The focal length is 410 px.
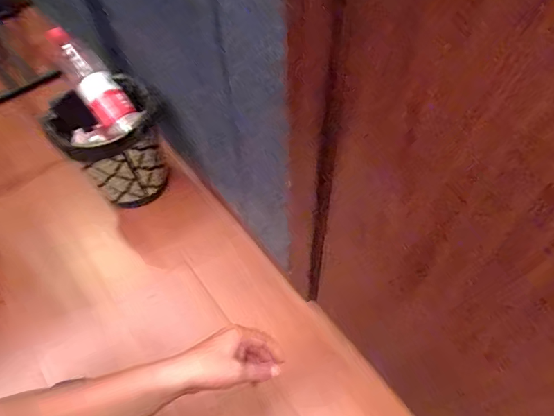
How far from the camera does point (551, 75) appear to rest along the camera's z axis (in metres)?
0.562

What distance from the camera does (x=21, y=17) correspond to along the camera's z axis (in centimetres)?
126.9

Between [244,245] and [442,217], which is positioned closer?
[442,217]

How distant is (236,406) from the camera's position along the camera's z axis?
853mm

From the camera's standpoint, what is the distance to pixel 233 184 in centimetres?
113.1

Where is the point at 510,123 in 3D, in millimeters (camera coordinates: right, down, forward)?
(359, -129, 625)

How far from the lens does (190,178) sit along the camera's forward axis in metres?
1.121

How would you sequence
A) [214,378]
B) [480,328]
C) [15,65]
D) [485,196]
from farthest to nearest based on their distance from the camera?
1. [15,65]
2. [480,328]
3. [485,196]
4. [214,378]

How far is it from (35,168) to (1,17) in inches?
25.75

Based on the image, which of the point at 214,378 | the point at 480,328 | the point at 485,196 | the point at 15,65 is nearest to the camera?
the point at 214,378

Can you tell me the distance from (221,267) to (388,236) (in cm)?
56.0

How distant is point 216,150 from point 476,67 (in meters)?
0.673

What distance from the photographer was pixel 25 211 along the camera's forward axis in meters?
1.161

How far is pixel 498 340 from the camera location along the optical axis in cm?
80.5

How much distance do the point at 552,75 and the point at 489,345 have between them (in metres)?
0.523

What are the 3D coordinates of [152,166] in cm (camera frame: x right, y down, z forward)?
(-32.5, -10.8, 106.3)

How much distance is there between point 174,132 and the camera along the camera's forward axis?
1.033m

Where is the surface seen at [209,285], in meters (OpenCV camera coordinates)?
(-0.205, 0.235, 1.235)

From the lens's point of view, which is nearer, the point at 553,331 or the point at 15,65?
the point at 553,331

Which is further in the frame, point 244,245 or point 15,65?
point 15,65

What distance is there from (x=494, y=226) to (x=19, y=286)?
1.264 metres

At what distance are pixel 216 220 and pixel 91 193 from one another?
342 mm

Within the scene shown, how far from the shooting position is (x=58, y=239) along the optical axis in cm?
118.5
